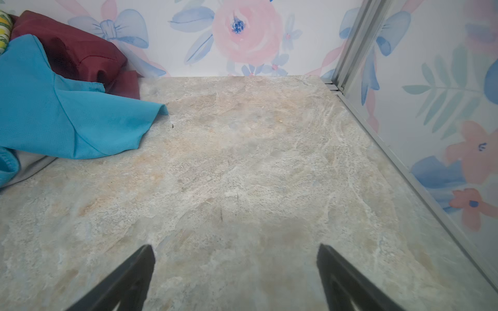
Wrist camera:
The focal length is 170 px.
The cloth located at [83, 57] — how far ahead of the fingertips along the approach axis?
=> around 257 mm
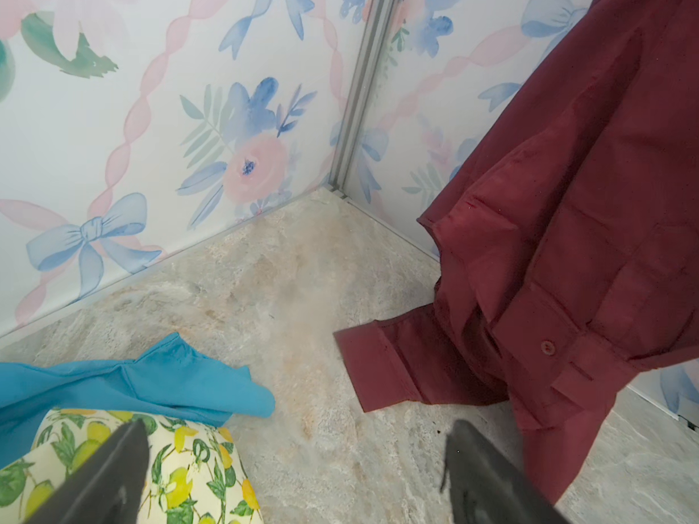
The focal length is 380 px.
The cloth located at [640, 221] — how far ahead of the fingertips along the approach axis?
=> around 185 mm
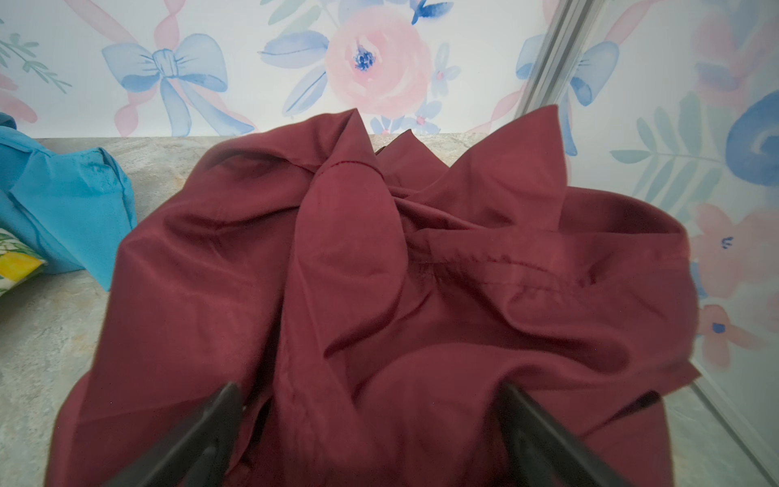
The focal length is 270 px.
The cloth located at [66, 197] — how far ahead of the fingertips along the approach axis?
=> around 156 mm
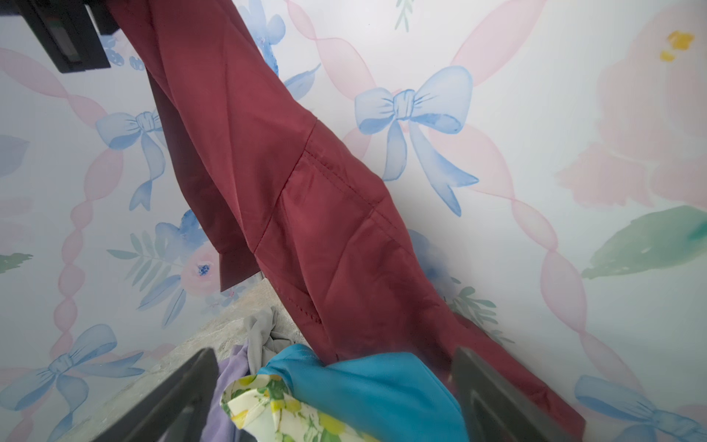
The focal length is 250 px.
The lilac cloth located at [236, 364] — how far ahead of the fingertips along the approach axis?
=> around 172 mm
